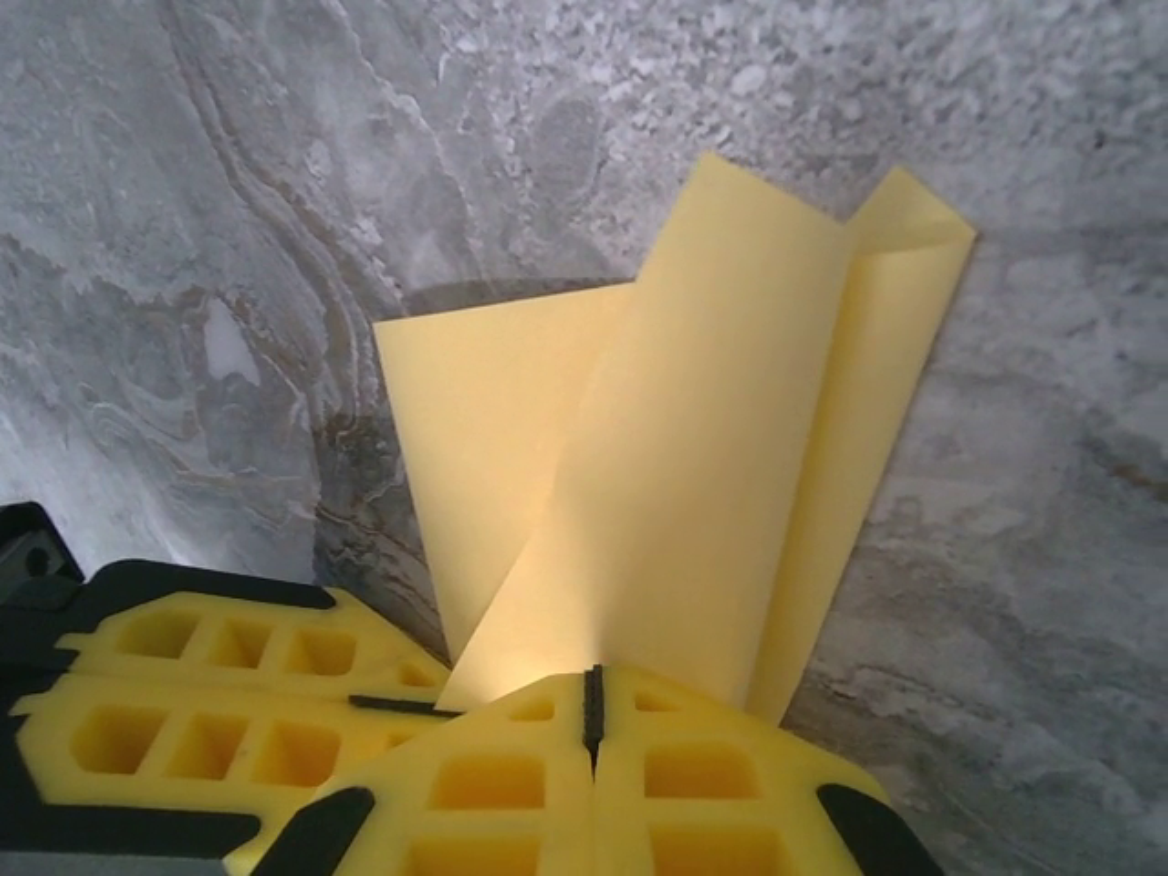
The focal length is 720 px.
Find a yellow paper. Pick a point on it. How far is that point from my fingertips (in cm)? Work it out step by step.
Where the fingertips would meet: pixel (594, 708), depth ≈ 9.3 cm
Yellow paper: pixel (646, 561), depth ≈ 8.6 cm
Ahead = object depth - fingertip depth = 8.6 - 9.3 = -0.7 cm
Right of the fingertips ≈ 0.6 cm
Down from the fingertips ≈ -2.1 cm
Straight-line distance = sqrt(ahead^2 + right^2 + down^2) = sqrt((-0.7)^2 + 0.6^2 + (-2.1)^2) = 2.3 cm
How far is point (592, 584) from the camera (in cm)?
9.3
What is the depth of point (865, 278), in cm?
6.4
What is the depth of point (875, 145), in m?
0.062
